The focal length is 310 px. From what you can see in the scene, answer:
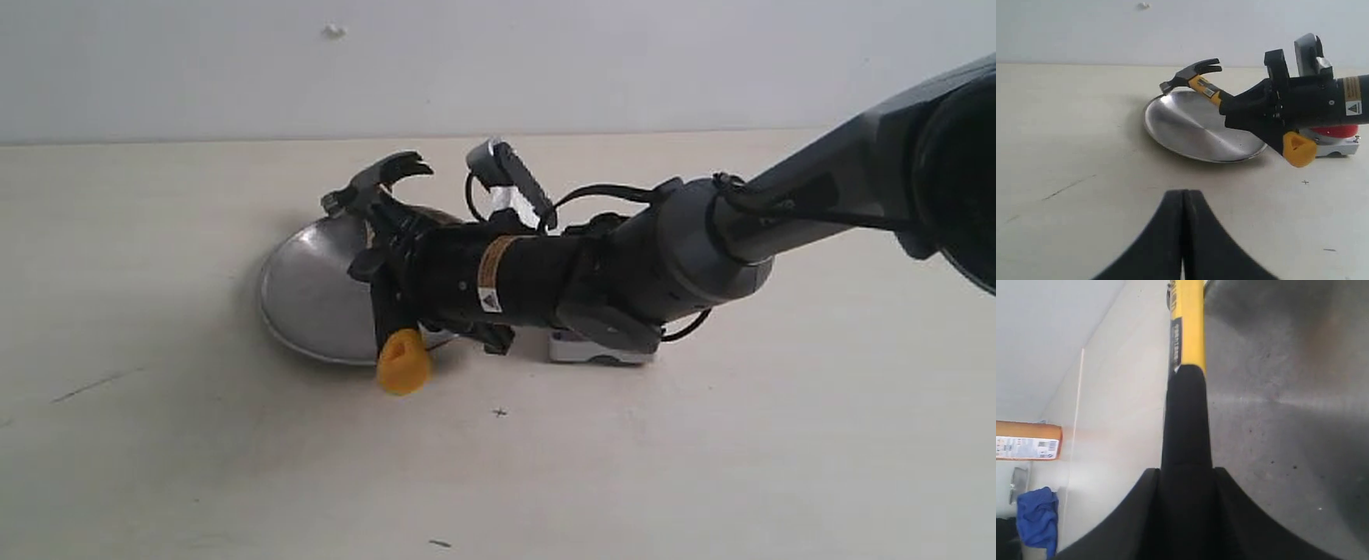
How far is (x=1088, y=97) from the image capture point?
540mm

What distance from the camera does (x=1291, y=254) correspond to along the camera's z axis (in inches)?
12.94

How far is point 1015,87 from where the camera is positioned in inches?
20.95

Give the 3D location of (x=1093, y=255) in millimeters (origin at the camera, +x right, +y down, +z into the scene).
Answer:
(-84, 108, 299)

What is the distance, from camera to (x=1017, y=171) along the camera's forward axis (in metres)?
0.374

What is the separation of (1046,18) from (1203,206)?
0.599m

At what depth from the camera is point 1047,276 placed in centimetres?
27.7

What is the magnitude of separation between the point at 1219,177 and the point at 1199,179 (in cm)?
2.8

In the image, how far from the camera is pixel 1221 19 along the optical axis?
2.199 feet

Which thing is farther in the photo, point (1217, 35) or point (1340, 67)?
point (1340, 67)

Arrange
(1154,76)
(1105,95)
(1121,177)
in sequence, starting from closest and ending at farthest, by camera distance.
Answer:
(1121,177)
(1105,95)
(1154,76)

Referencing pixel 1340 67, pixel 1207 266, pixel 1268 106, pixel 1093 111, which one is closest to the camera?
pixel 1207 266

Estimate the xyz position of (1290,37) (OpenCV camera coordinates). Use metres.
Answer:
(0.257, -0.246, 0.743)

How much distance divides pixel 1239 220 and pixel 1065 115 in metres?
0.305

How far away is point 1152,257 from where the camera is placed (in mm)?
74

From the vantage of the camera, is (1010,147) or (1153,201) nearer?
(1153,201)

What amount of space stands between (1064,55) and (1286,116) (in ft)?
1.573

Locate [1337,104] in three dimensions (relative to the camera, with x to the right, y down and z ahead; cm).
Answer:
(15.4, -3.6, 31.2)

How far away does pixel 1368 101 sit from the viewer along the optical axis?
302 mm

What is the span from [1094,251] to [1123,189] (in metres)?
0.086

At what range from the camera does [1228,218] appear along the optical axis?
14.05 inches

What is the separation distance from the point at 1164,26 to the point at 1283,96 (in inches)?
15.61

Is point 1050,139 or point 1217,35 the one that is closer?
point 1050,139
